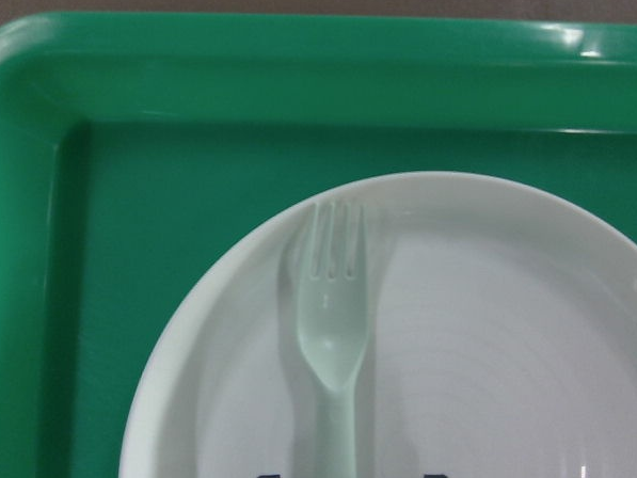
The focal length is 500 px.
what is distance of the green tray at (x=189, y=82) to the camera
Approximately 6.1 in.
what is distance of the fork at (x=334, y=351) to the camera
Approximately 6.2 in.
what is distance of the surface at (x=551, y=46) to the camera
Approximately 5.8 in.
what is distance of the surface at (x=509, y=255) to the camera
Approximately 6.5 in.
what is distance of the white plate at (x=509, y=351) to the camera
Approximately 6.4 in.
